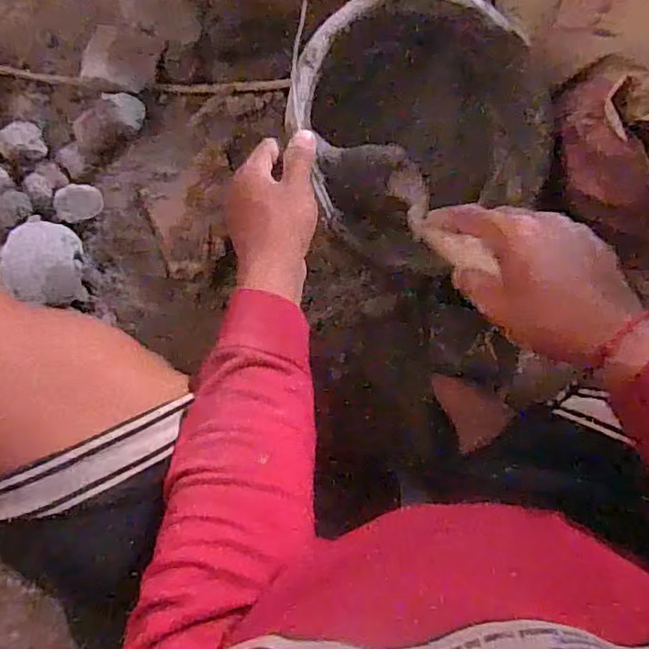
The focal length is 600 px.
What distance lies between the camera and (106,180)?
0.645 metres

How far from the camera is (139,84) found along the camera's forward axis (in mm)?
613

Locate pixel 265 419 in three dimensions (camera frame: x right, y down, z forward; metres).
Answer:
(-0.038, 0.059, 0.391)

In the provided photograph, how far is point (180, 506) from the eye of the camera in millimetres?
357

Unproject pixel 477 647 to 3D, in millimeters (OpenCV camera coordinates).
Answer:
(65, 135, 271)

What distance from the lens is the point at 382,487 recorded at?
0.531 metres

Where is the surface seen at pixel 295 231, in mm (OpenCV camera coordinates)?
(-23, -72, 450)

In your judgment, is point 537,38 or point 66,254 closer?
point 537,38

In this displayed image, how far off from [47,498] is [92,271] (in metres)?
0.378

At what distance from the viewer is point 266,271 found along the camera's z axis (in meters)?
0.433

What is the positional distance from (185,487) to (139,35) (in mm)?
483

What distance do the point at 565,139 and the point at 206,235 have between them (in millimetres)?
381

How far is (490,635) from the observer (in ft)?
0.901

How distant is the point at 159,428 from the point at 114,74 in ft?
1.341

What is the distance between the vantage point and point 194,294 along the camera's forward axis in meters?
0.685

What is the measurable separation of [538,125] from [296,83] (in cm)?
21.6

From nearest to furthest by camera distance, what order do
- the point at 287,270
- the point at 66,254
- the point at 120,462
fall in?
1. the point at 120,462
2. the point at 287,270
3. the point at 66,254

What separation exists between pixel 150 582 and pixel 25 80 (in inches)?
20.67

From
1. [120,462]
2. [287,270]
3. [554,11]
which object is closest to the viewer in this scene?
[120,462]

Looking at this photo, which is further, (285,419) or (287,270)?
(287,270)

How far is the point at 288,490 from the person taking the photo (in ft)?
1.239

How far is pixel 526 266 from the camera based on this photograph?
0.383 metres

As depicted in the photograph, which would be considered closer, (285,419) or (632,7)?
(285,419)
